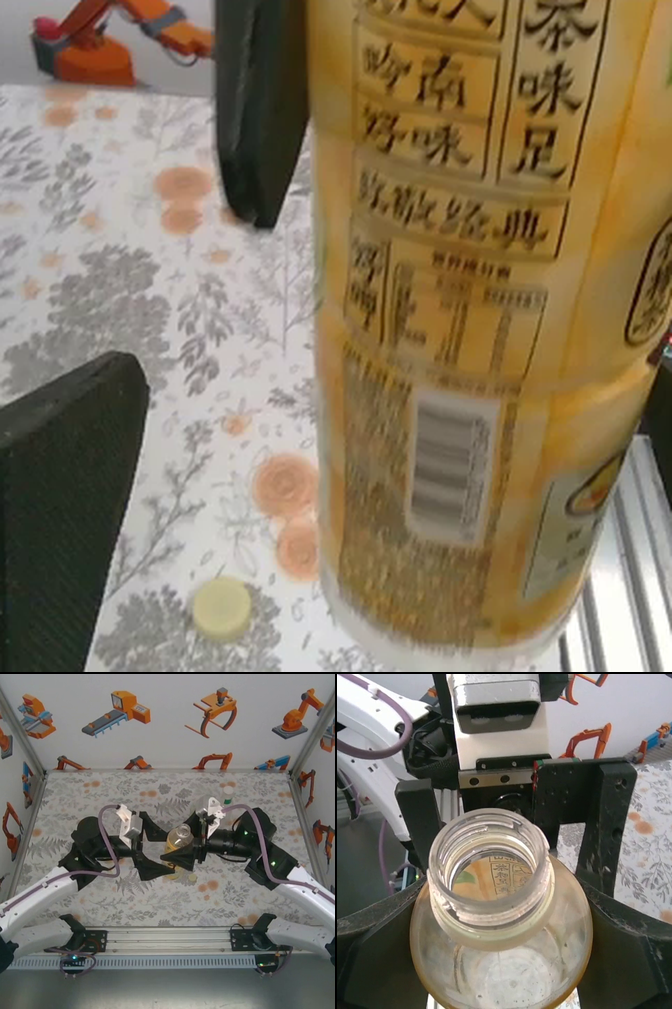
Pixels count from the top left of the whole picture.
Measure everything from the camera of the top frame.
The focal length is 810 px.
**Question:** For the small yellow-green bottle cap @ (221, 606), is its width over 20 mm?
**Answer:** yes

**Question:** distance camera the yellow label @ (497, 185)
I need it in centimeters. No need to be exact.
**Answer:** 9 cm

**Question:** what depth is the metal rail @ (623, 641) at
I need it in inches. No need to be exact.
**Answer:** 17 in

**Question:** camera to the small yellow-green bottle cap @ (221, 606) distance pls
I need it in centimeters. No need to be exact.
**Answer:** 41 cm

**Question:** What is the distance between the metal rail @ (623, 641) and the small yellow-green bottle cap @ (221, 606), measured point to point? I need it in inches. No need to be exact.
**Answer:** 8 in

